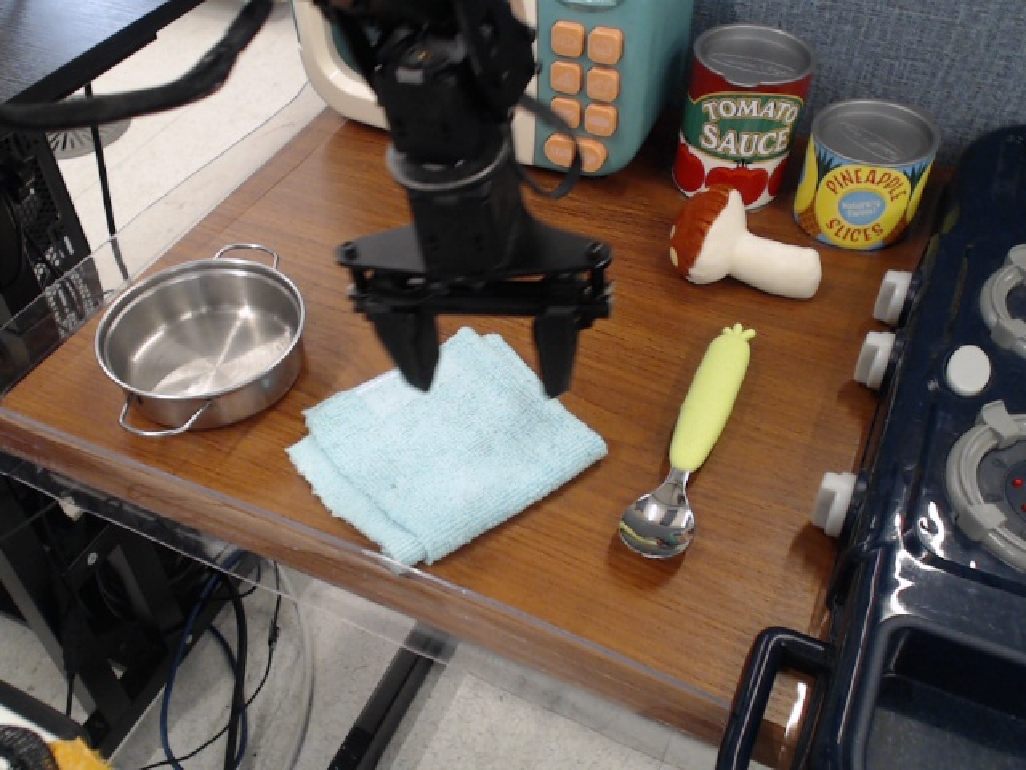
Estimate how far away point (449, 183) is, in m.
0.304
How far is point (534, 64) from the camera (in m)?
0.314
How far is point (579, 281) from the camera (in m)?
0.351
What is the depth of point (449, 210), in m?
0.323
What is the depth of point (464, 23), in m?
0.265
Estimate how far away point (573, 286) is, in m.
0.347
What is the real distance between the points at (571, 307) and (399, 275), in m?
0.069
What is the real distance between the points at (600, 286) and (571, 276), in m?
0.011
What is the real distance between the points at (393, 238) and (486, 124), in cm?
7.1
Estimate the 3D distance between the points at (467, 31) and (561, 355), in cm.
13.2
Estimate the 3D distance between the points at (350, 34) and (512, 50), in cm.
4.9
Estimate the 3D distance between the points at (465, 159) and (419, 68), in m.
0.032
